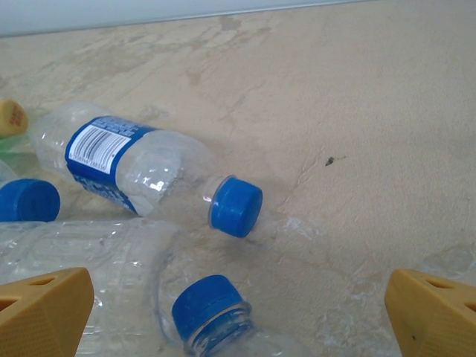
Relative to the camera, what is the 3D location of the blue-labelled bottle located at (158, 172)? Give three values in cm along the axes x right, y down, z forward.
(-4.2, -0.2, 15.6)
